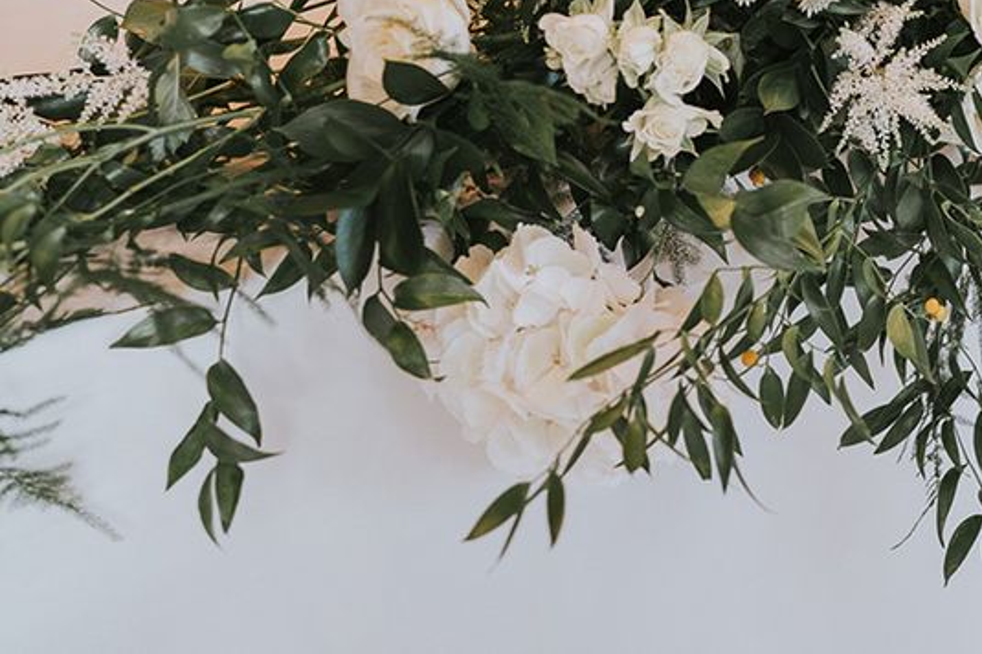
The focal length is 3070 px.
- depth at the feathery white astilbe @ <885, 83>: 2.00 m
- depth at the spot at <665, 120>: 1.97 m
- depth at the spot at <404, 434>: 2.10 m
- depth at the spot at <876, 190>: 2.07 m
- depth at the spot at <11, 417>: 1.99 m
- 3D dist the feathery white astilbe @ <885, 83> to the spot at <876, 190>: 0.10 m
